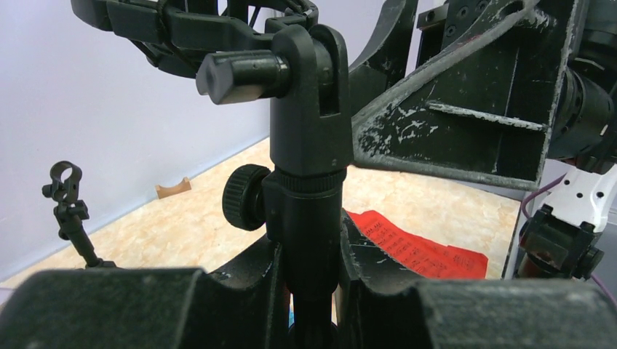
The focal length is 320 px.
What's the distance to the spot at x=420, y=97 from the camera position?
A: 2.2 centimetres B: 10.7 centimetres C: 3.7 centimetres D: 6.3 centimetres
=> B: 10.7 centimetres
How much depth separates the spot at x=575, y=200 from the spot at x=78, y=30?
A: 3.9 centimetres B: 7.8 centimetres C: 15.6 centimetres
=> C: 15.6 centimetres
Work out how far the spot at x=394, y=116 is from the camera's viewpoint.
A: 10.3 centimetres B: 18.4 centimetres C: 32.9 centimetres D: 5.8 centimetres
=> A: 10.3 centimetres
